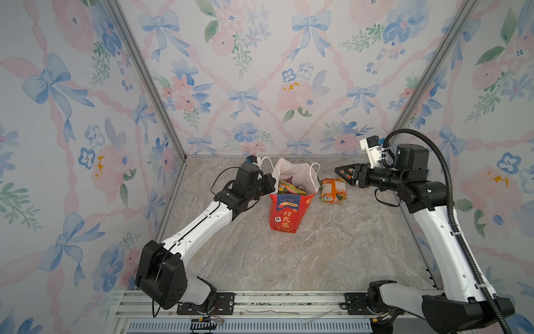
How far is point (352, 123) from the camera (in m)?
1.11
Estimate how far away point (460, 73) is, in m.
0.76
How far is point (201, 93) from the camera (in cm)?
97.2
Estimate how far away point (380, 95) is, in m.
0.98
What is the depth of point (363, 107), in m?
1.03
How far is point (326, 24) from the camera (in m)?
0.78
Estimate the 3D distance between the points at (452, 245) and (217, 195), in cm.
54.4
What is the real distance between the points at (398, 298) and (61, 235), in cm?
90.8
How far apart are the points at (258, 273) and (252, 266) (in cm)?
3.5
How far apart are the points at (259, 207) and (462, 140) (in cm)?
83.6
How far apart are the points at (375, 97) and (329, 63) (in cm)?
29.9
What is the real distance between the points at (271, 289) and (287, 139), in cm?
76.3
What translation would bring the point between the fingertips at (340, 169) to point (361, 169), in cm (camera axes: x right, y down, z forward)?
2.7, 0.5, -9.8
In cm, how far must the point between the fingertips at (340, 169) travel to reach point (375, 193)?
13.0
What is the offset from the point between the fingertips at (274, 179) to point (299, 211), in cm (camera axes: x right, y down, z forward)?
9.6, 12.3, -1.2
